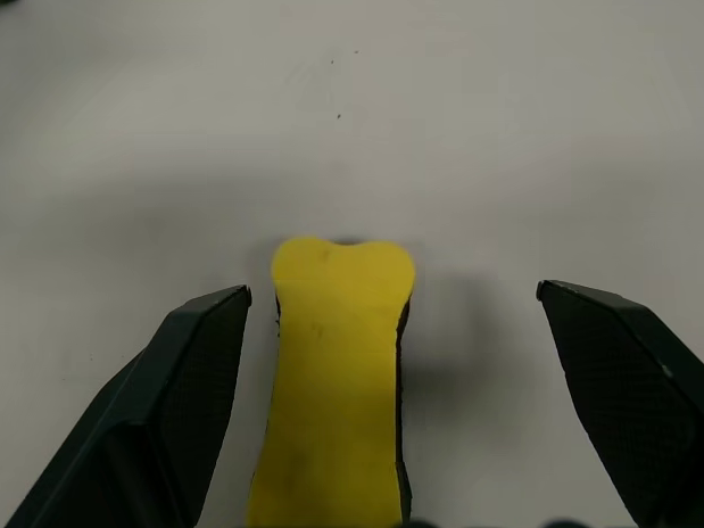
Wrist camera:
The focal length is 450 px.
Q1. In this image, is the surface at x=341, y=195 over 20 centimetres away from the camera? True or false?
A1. False

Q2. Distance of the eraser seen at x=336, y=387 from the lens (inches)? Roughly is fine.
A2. 4 inches

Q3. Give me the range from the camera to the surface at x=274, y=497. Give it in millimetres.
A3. 94 millimetres

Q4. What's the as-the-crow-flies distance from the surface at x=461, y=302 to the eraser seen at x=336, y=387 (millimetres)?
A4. 48 millimetres

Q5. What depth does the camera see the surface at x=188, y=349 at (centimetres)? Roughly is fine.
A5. 7 centimetres

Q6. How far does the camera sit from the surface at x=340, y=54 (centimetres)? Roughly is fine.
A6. 17 centimetres

